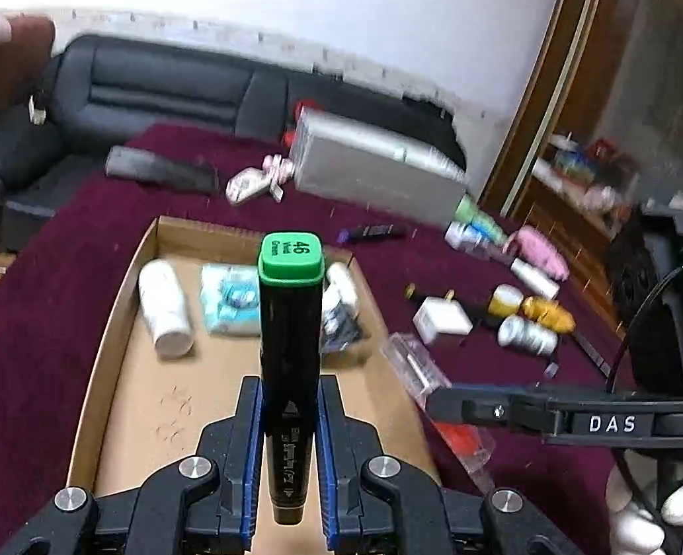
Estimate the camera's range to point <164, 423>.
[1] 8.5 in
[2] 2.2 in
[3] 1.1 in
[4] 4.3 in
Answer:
[1] 8.5 in
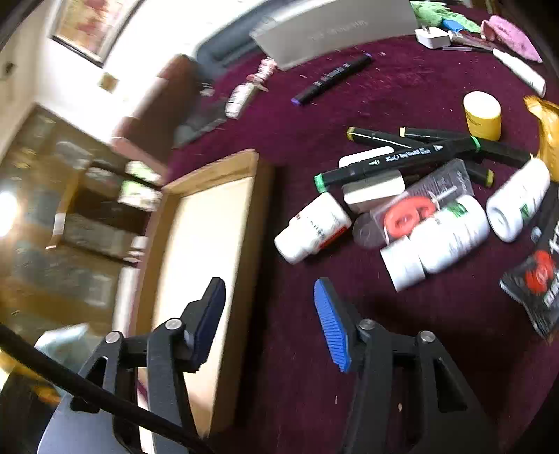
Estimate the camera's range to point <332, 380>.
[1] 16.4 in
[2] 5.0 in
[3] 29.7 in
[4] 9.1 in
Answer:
[2] 5.0 in
